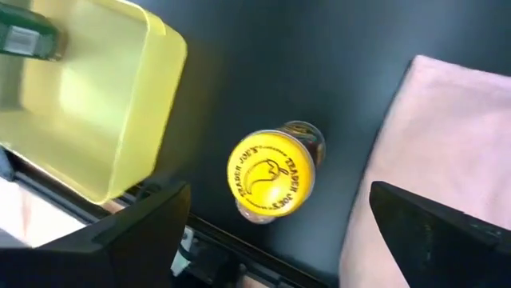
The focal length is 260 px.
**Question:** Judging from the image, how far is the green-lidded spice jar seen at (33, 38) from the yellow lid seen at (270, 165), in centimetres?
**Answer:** roughly 32.9 cm

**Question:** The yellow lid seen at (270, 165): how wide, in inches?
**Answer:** Approximately 1.8 in.

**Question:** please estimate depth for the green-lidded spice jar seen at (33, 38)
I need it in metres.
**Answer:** About 0.290 m from the camera.

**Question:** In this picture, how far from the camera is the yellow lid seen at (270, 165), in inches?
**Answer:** It's roughly 5.4 in from the lens.

